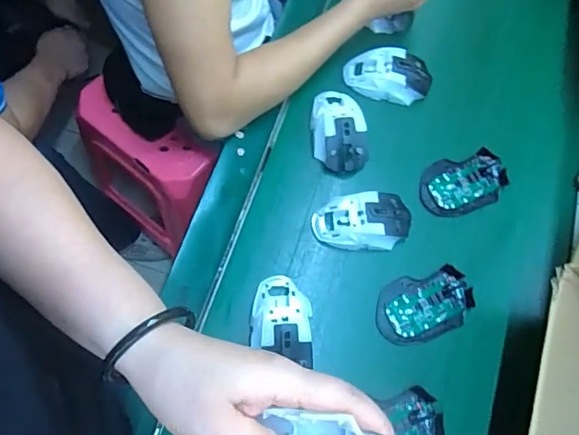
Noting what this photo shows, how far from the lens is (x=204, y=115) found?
1.830 ft

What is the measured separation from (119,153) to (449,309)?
0.66m

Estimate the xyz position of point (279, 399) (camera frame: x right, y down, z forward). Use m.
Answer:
(-0.005, 0.096, 0.254)

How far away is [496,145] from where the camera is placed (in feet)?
2.14

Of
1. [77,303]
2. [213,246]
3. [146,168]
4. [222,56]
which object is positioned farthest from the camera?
[146,168]

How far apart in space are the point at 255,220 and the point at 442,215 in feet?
0.77

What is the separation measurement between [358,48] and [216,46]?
246 millimetres

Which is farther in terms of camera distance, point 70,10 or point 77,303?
point 70,10

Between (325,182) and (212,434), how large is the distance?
1.315 ft

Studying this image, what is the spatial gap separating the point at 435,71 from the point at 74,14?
2.539ft

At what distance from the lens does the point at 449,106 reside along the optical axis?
66.7 centimetres

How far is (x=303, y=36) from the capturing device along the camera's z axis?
0.57 meters

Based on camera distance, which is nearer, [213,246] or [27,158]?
[27,158]

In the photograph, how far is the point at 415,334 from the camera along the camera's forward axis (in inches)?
21.44

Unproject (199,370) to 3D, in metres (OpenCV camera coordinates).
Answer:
(-0.047, 0.079, 0.252)

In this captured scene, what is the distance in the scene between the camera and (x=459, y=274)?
56.3cm

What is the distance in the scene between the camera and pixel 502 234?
0.61 m

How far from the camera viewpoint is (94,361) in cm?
29.4

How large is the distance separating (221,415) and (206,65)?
0.38m

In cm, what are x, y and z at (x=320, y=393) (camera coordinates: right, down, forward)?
(1.6, 9.3, 25.4)

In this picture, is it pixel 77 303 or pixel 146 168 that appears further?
pixel 146 168

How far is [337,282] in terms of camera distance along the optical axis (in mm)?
566

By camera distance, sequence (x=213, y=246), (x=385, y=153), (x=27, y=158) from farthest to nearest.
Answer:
(x=385, y=153) > (x=213, y=246) > (x=27, y=158)
